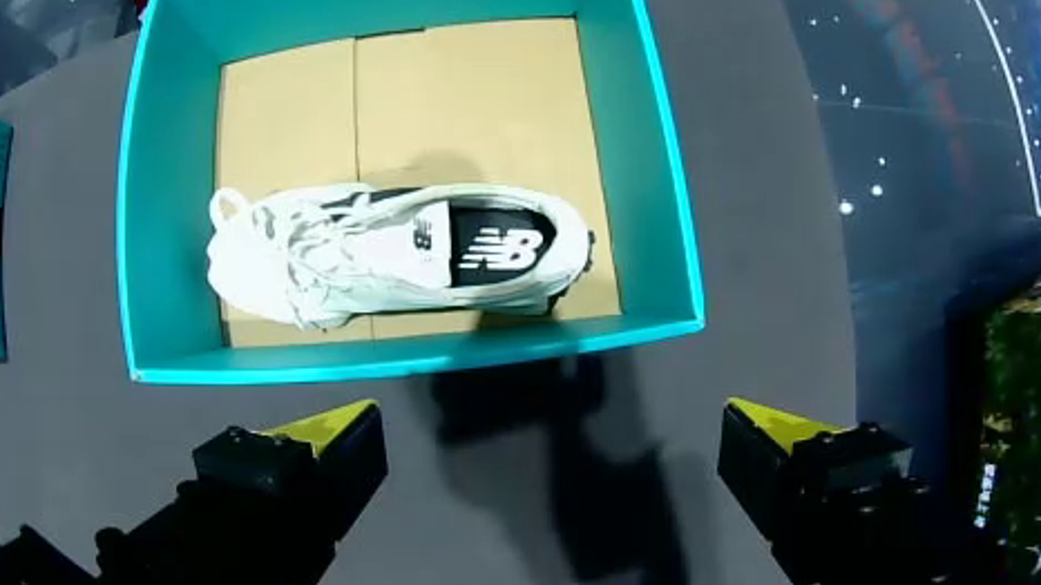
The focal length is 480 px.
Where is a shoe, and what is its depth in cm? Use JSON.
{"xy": [311, 255], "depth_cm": 28.7}
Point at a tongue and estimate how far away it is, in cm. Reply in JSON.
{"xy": [412, 248], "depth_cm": 28.0}
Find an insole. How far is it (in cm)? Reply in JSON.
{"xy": [501, 244], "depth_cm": 33.9}
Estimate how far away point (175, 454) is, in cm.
31.1
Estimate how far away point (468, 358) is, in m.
0.242
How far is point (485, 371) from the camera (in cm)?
37.8
